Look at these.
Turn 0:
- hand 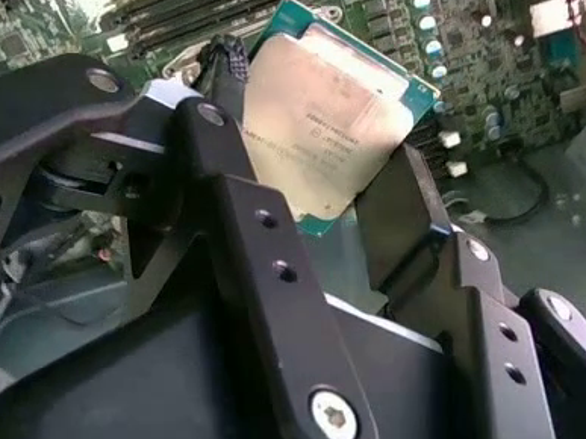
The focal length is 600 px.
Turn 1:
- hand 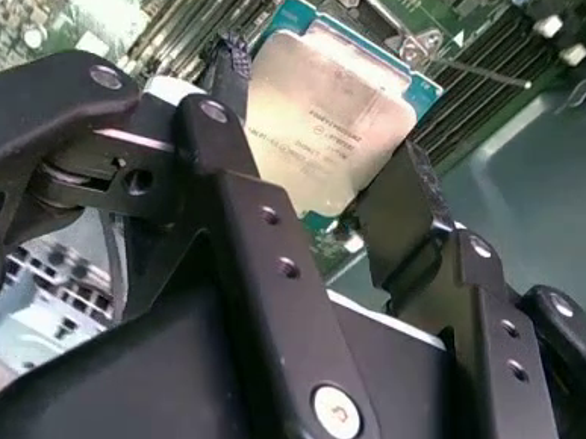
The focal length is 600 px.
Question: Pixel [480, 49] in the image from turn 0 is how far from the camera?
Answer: Close to 32.4 cm.

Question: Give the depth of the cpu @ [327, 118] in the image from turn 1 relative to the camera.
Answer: It's 14.7 cm away.

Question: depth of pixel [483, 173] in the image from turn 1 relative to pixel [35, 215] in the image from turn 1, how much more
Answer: Pixel [483, 173] in the image from turn 1 sits 21.3 cm further back.

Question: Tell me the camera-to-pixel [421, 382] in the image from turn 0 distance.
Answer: About 9.0 cm from the camera.

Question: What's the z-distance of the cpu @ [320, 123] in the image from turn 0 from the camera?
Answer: Looks like 14.6 cm.

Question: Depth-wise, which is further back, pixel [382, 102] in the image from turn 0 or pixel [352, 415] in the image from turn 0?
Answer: It would be pixel [382, 102] in the image from turn 0.

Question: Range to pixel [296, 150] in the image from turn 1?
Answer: The camera is 15.2 cm from pixel [296, 150] in the image from turn 1.

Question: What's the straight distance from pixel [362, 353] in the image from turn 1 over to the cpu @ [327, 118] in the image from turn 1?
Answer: My estimate is 7.4 cm.

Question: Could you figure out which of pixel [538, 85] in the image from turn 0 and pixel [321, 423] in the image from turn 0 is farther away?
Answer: It's pixel [538, 85] in the image from turn 0.

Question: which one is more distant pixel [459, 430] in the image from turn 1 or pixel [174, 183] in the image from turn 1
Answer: I think pixel [174, 183] in the image from turn 1.

